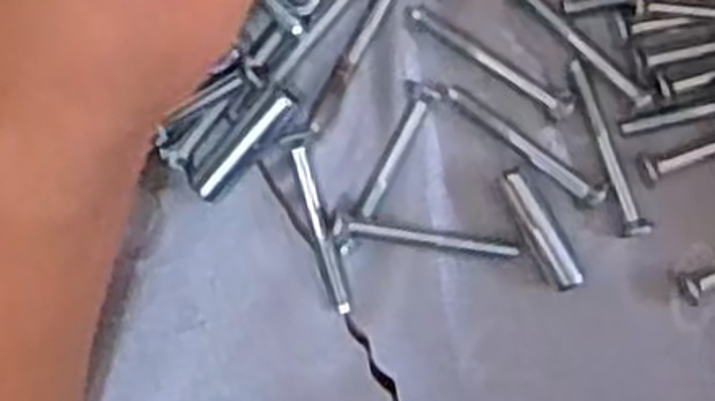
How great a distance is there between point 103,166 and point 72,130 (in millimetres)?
16

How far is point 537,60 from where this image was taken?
35.2cm

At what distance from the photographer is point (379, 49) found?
351 mm

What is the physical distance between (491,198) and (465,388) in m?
0.06

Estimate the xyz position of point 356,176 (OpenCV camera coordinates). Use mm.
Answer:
(0, -7, 354)

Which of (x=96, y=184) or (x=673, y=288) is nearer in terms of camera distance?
(x=96, y=184)

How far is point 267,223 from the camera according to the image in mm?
356

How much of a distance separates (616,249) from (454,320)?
0.177 feet

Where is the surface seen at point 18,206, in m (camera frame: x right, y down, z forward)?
(-0.074, 0.001, 0.269)

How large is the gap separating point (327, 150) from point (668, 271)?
0.11 metres

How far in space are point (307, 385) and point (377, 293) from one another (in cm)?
3.4

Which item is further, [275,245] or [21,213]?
[275,245]

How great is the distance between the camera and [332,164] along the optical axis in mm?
353

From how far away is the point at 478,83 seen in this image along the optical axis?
353 millimetres

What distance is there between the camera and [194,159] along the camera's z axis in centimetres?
35.0

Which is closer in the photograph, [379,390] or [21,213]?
[21,213]

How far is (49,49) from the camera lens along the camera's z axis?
254mm

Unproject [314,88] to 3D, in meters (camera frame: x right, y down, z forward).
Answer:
(-0.013, -0.033, 0.350)

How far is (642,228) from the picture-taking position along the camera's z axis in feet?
1.15

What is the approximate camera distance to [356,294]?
356 mm

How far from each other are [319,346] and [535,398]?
6.8 cm
